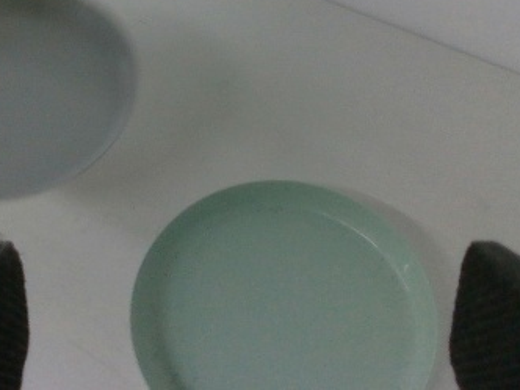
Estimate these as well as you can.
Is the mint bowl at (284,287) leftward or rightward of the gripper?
Right.
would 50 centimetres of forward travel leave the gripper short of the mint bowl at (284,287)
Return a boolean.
False
